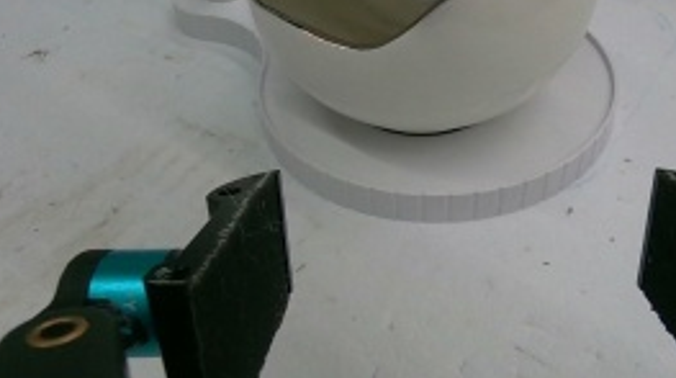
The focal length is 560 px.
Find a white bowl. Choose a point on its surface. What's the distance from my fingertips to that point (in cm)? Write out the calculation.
Where the fingertips would meet: at (465, 271), depth: about 11.2 cm
White bowl: at (415, 65), depth: about 17.8 cm
Forward = object depth - fingertip depth = 17.8 - 11.2 = 6.6 cm
Right of the fingertips: about -1.1 cm
Down from the fingertips: about -6.2 cm
Total distance = sqrt(forward^2 + right^2 + down^2) = sqrt(6.6^2 + (-1.1)^2 + (-6.2)^2) = 9.1 cm
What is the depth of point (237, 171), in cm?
24.2
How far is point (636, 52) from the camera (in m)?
0.295
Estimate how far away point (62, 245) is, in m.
0.217
